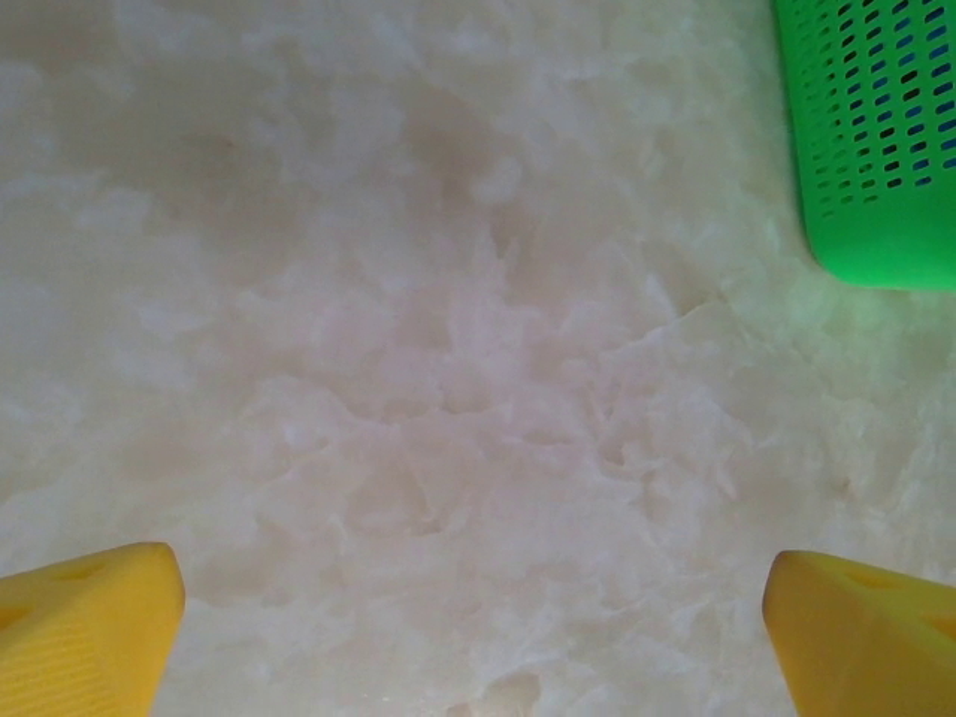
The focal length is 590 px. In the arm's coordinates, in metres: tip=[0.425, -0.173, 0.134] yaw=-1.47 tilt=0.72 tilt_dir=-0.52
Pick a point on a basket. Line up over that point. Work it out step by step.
Basket: pixel (868, 63)
Where the gripper would land: (313, 498)
Error right in the picture ≈ 0.234 m
Error up in the picture ≈ 0.193 m
Picture right, in the arm's axes = (cos(yaw), sin(yaw)) = (cos(-1.47), sin(-1.47)) = (0.101, -0.995)
Picture up, in the arm's axes = (-sin(yaw), cos(yaw)) = (0.995, 0.101)
Move = error right × picture right + error up × picture up = 0.234 × (0.101, -0.995) + 0.193 × (0.995, 0.101) = (0.216, -0.213) m
New position = tip + move = (0.425, -0.173) + (0.216, -0.213) = (0.641, -0.386) m
Distance to move = √(0.216² + (-0.213)²) = 0.303 m
Already lined up (within 0.02 m)? 0.303 ≥ 0.02, so no
